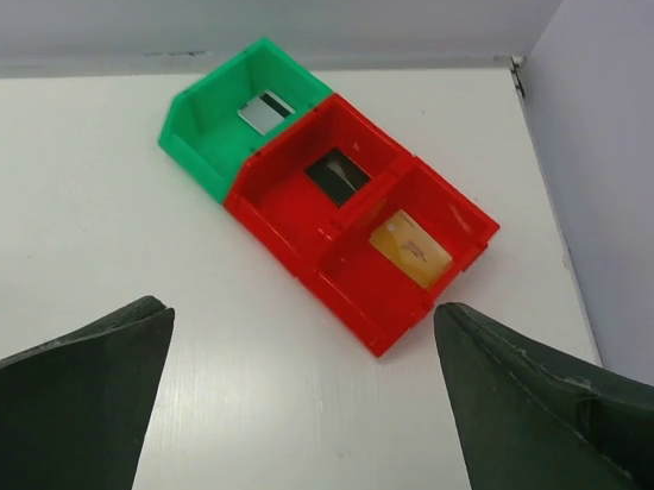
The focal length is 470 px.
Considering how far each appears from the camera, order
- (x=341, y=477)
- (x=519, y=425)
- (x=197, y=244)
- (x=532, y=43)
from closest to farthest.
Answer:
(x=519, y=425), (x=341, y=477), (x=197, y=244), (x=532, y=43)

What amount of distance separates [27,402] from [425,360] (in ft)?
1.539

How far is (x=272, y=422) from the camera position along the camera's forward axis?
46.3 cm

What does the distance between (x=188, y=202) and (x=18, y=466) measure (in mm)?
500

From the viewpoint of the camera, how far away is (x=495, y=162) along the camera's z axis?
62.6 cm

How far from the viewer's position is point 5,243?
0.504 m

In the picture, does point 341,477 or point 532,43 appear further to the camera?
point 532,43

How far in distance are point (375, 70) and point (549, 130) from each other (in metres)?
0.259

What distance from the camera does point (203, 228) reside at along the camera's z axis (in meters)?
0.536

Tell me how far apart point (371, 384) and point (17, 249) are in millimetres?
420

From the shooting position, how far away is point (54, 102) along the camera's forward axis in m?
0.591

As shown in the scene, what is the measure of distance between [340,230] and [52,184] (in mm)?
354

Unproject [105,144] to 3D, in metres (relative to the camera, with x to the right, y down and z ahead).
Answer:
(-0.279, -0.126, 0.571)

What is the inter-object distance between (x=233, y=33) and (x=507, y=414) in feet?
2.144

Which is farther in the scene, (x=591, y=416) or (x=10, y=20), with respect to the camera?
(x=10, y=20)

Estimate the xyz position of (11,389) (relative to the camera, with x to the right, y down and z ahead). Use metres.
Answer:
(-0.051, 0.023, 0.071)

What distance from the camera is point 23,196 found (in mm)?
529

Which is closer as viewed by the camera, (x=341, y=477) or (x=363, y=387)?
(x=341, y=477)

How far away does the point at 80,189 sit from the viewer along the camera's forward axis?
21.24 inches

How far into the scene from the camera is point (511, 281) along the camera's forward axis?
1.827 feet

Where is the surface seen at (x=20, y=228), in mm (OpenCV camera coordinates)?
(-350, -18, 512)

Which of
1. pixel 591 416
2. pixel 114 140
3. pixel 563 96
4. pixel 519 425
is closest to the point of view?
pixel 591 416

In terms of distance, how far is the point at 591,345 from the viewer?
535 millimetres
